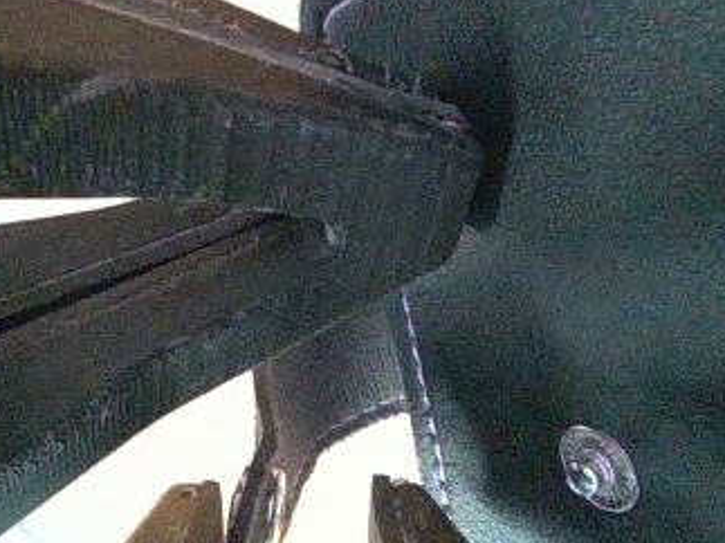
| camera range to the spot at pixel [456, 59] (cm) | 8.1 |
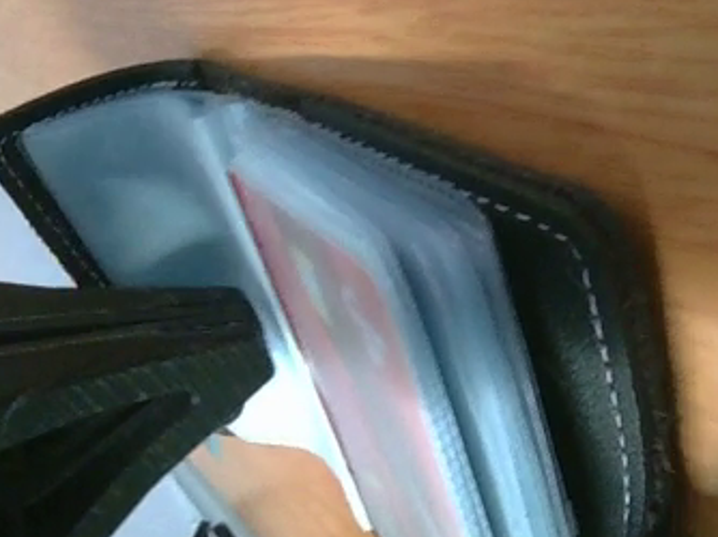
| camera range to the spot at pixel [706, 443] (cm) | 8.0 |
